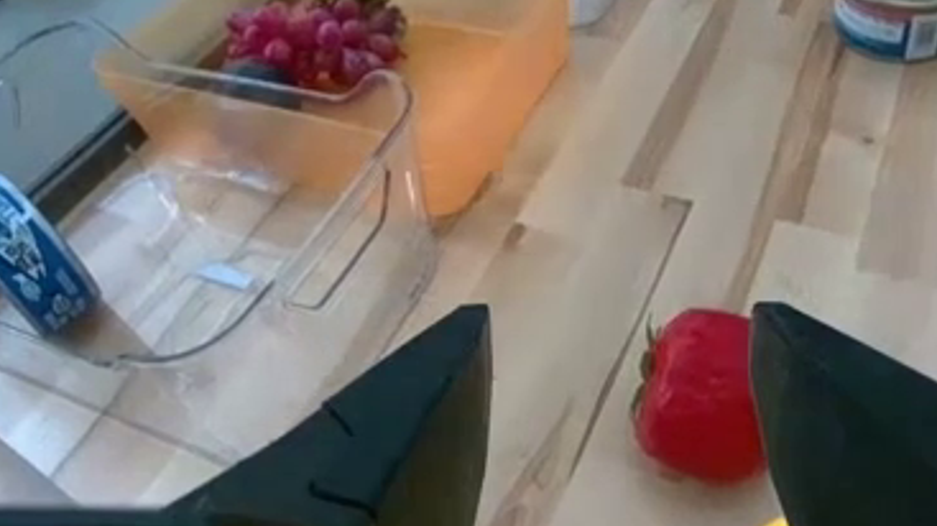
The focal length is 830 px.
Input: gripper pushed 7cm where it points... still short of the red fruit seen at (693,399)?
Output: yes
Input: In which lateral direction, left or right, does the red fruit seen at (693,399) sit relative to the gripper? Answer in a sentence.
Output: The side of the gripper that the red fruit seen at (693,399) is on is the right.
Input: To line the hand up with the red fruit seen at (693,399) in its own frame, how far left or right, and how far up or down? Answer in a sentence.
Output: The sideways and vertical offset from the gripper's axis to the red fruit seen at (693,399) is 4.2cm right and 12.3cm down.
